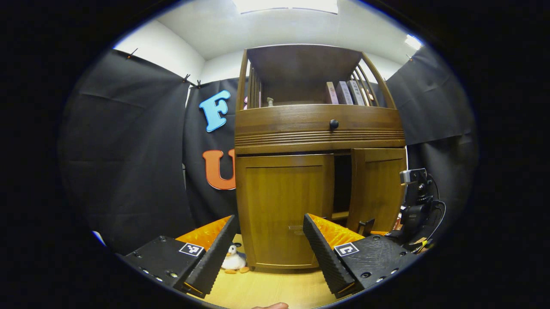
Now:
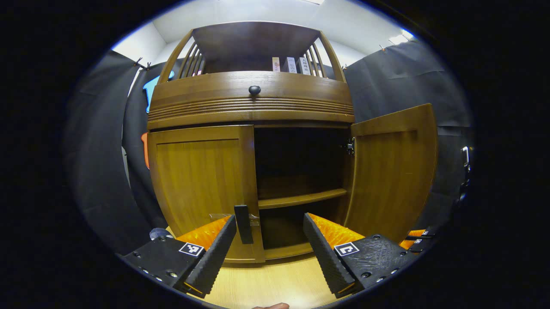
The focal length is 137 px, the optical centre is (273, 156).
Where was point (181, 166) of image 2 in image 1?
[270, 187]
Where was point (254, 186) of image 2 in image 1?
[332, 204]
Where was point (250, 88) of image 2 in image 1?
[330, 122]
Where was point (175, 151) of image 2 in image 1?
[265, 174]
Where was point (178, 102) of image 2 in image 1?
[264, 131]
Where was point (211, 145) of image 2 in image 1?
[299, 171]
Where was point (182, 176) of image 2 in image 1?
[270, 195]
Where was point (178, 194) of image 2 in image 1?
[262, 211]
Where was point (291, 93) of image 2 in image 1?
[359, 125]
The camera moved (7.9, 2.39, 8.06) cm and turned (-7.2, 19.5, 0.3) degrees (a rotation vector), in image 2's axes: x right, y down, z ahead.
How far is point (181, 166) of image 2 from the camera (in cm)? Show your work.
Match in image 1: (270, 187)
Lens distortion: too large to triangulate
Depth ≈ 25.6 cm
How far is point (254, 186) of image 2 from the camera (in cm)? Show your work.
Match in image 1: (332, 204)
Lens distortion: too large to triangulate
Depth ≈ 29.9 cm
